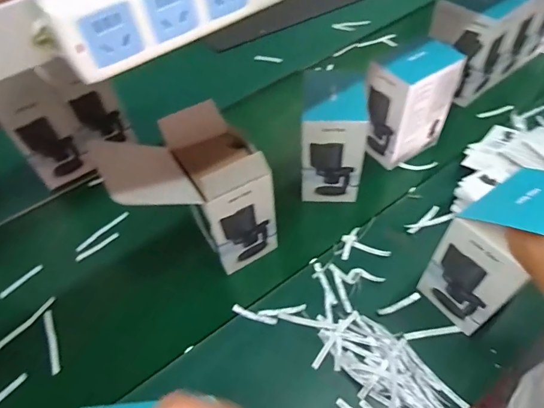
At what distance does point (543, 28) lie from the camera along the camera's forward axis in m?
1.059

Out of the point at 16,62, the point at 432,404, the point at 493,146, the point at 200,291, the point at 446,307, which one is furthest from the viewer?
the point at 200,291

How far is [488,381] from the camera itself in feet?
2.175

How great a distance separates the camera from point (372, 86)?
82.0 cm

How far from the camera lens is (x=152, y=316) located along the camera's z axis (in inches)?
39.75

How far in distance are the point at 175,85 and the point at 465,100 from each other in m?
0.783

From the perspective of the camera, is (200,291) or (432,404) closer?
(432,404)

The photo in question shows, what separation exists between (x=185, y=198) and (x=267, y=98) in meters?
0.616

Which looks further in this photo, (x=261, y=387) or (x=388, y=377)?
(x=261, y=387)

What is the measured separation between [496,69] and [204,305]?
98.7 cm

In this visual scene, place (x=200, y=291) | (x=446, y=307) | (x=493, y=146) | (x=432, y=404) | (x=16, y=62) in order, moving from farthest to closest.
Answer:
(x=200, y=291) → (x=493, y=146) → (x=446, y=307) → (x=432, y=404) → (x=16, y=62)

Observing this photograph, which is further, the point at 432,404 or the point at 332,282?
the point at 332,282

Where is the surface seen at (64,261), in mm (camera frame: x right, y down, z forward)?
(-440, 123, 844)

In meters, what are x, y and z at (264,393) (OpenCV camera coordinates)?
(-0.014, 0.336, 0.708)

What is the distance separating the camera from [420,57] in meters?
0.787

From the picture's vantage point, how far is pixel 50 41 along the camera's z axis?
244 millimetres

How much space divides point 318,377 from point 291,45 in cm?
99.6

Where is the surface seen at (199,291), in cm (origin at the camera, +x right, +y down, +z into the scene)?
(-19.4, 23.5, 106.4)

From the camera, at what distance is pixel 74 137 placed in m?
0.919

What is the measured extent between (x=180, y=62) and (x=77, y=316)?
69.0cm

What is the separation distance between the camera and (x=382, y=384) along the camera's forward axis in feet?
2.084

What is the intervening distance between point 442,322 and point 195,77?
2.928 feet

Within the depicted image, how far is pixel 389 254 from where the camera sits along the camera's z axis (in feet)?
2.566
